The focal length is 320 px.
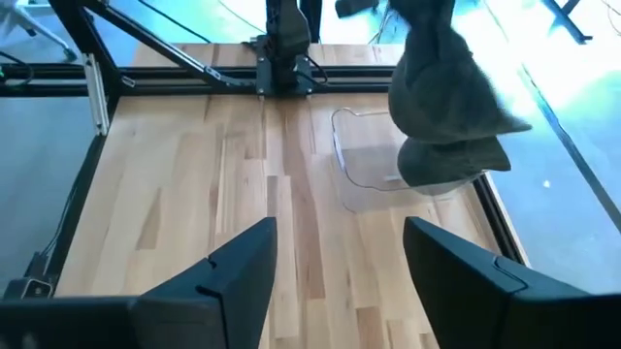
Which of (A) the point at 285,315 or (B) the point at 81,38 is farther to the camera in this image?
(B) the point at 81,38

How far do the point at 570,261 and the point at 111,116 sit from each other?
191.6 centimetres

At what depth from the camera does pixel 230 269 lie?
6.7 cm

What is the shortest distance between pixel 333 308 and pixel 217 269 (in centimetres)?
46.2

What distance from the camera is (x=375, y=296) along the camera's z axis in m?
0.50

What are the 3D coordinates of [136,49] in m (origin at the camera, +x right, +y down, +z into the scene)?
(-0.431, -0.303, 0.749)

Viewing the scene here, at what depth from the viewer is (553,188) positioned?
1708mm

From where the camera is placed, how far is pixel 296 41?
24.87 inches

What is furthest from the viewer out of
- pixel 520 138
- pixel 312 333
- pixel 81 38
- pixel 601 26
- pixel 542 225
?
pixel 601 26

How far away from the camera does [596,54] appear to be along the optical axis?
2.43 meters

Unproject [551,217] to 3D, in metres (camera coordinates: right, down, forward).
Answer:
(1.216, 0.216, 1.611)

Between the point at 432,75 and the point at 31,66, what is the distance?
0.82 meters

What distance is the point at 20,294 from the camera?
1.351ft

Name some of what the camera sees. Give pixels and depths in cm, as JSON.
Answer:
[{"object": "grey hat", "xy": [441, 97], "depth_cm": 37.1}]

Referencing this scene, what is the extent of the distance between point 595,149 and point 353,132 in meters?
2.00

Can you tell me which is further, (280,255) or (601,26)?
(601,26)

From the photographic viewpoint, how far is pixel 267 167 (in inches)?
24.30

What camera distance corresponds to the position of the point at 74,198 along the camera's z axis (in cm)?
54.8
